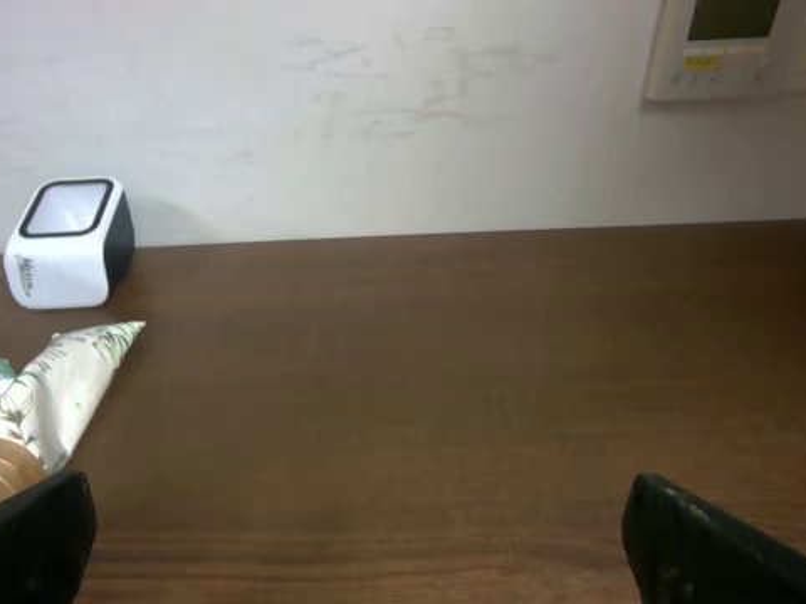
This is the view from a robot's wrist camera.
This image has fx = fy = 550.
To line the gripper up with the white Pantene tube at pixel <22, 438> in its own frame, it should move 19 centimeters to the left and 13 centimeters down.
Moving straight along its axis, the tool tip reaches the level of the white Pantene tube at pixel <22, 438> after 17 centimeters.
